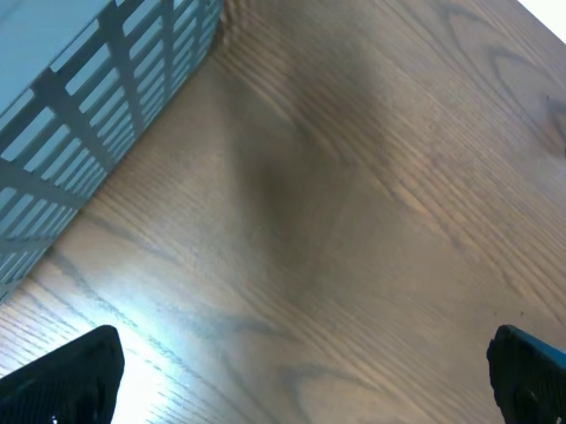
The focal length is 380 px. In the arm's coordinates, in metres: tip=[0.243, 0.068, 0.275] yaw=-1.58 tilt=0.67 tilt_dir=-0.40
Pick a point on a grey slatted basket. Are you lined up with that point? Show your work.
Grey slatted basket: pixel (1, 204)
Where the gripper would land, going straight down: (214, 291)
Offset right in the picture ≈ -0.114 m
Offset up in the picture ≈ 0.049 m
Picture right, in the arm's axes = (cos(yaw), sin(yaw)) = (cos(-1.58), sin(-1.58)) = (-0.009, -1.000)
Picture up, in the arm's axes = (-sin(yaw), cos(yaw)) = (1.000, -0.009)
Move = offset right * picture right + offset up * picture up = -0.114 * (-0.009, -1.000) + 0.049 * (1.000, -0.009) = (0.050, 0.114) m
Goal = tip + move = (0.243, 0.068) + (0.050, 0.114) = (0.293, 0.182) m
Distance to move = sqrt(0.050^2 + 0.114^2) = 0.124 m
Lined up (within 0.02 m)? 0.124 >= 0.02, so no
